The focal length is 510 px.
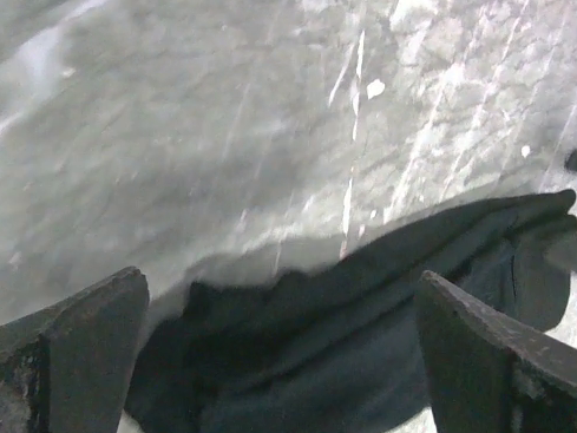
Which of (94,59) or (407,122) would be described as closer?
(94,59)

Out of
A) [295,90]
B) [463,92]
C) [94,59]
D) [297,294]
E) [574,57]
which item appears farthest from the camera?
[574,57]

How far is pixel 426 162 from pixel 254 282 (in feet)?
0.317

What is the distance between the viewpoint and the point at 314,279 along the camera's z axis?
0.709 feet

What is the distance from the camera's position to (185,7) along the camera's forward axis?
158 millimetres

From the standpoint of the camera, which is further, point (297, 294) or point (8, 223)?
point (297, 294)

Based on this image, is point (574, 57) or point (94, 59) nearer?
point (94, 59)

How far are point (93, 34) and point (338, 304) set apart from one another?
0.456 feet

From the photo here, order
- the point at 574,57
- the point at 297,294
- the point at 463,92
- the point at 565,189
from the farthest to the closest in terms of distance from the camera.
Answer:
the point at 565,189 → the point at 574,57 → the point at 463,92 → the point at 297,294

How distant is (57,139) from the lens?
0.151 m

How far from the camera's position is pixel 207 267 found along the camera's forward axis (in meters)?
0.189

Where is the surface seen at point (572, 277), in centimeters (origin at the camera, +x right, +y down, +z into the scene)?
(19.1, 4.1, 33.6)

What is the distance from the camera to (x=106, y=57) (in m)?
0.151

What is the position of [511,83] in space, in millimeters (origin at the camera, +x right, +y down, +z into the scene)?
(110, -65, 247)

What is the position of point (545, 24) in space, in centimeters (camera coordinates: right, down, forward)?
(12.7, -9.5, 24.7)

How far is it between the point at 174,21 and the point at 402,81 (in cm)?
9.9

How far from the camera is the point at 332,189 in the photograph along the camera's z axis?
8.21 inches

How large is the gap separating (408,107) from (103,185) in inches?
5.07

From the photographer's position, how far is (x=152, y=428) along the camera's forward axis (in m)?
0.194

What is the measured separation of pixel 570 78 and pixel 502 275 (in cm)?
11.4

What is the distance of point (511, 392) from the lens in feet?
0.264

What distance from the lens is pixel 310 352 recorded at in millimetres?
213

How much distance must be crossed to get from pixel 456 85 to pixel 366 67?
53 millimetres
